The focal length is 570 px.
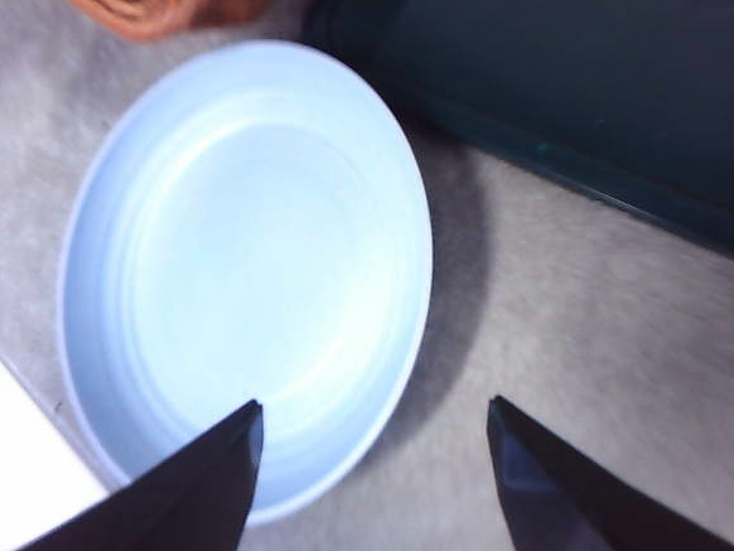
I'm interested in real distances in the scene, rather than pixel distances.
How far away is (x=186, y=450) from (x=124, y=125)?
0.226m

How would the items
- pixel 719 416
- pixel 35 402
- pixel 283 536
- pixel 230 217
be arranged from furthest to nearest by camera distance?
pixel 35 402 → pixel 230 217 → pixel 283 536 → pixel 719 416

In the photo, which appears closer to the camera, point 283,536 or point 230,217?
point 283,536

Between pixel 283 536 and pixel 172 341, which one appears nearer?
pixel 283 536

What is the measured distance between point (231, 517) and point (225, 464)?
0.012 meters

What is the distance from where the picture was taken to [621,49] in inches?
7.81

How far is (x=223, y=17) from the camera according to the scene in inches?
10.08

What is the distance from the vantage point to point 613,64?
19.9cm

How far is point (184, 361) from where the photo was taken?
0.910 ft

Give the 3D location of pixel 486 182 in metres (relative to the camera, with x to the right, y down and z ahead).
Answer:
(0.046, -0.036, 0.217)

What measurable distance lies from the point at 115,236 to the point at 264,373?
111 mm

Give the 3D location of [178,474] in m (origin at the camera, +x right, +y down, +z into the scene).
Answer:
(-0.029, 0.030, 0.087)

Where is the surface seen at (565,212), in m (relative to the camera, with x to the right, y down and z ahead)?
(0.070, -0.022, 0.201)

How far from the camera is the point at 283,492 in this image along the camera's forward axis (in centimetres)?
21.1

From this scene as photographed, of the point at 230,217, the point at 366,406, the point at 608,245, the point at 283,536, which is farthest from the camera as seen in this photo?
the point at 230,217

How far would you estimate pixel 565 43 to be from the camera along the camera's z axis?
8.18 inches

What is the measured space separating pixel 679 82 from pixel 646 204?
4.2 centimetres

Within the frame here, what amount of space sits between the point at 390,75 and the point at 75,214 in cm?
16.9

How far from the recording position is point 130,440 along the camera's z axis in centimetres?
26.6

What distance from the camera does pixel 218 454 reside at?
0.310 feet

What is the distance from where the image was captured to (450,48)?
0.230 metres

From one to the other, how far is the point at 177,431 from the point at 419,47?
0.669ft

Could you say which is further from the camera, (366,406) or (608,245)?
(366,406)
